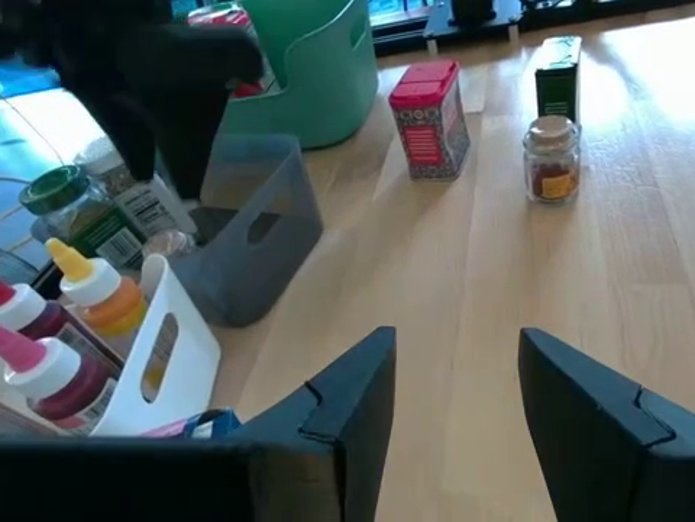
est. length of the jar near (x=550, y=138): 0.064 metres
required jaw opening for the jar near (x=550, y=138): 0.038 metres
